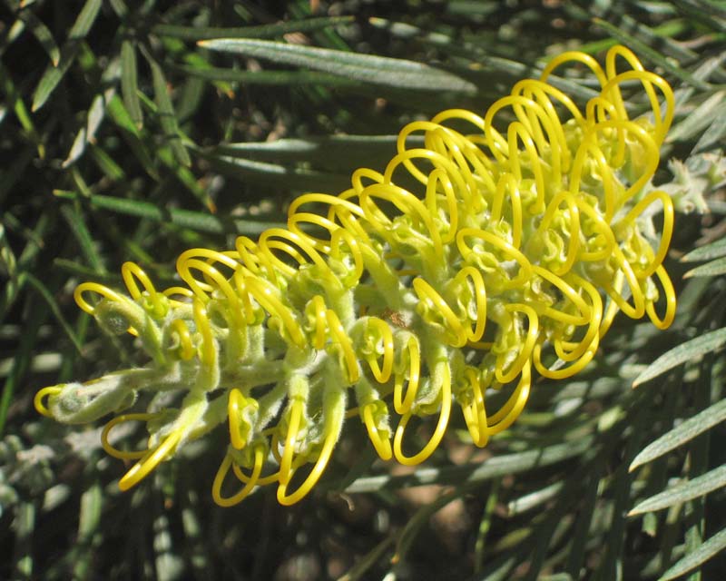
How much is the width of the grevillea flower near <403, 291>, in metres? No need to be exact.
0.05
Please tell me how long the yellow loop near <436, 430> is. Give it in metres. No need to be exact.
0.02
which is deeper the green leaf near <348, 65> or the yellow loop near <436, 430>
green leaf
